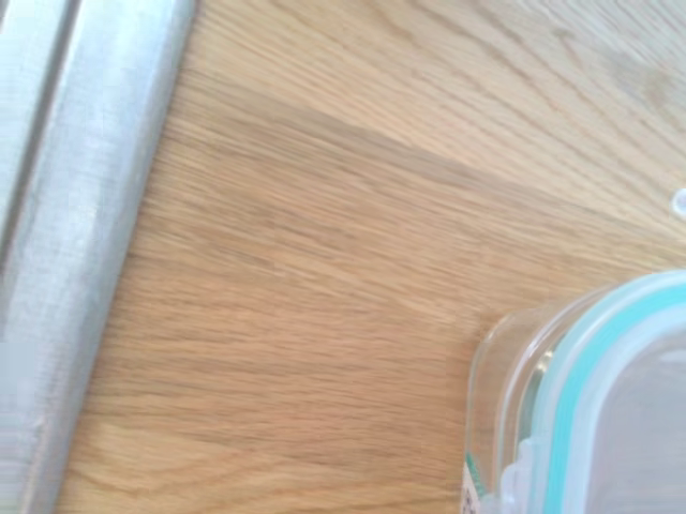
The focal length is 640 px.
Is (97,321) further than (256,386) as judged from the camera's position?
No

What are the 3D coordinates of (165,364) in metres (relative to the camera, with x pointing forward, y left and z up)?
(0.181, 0.052, -0.029)

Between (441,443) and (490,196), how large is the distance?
8.0 centimetres

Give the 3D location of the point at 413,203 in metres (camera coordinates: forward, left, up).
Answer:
(0.196, -0.019, 0.017)

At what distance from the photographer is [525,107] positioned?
0.202 meters

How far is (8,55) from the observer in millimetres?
157

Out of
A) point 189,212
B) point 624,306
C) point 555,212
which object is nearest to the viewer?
point 624,306

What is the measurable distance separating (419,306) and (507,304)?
3.0cm

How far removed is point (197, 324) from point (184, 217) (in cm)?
3.0

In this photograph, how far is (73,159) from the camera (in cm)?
16.1

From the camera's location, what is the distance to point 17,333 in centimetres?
15.9

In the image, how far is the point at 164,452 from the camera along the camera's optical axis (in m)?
0.183

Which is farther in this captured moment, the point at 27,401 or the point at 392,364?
the point at 392,364

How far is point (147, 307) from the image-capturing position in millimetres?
178

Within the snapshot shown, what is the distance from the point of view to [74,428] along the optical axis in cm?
17.1

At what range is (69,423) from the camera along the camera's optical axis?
0.550 feet

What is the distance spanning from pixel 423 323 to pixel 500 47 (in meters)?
0.088

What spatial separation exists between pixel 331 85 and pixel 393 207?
4.0cm

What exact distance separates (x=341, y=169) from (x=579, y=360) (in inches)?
3.32

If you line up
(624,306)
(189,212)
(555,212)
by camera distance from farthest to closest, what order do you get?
(555,212) → (189,212) → (624,306)

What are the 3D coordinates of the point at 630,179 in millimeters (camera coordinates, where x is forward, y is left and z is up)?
(214, -92, 27)

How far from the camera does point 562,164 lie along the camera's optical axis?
0.680 feet
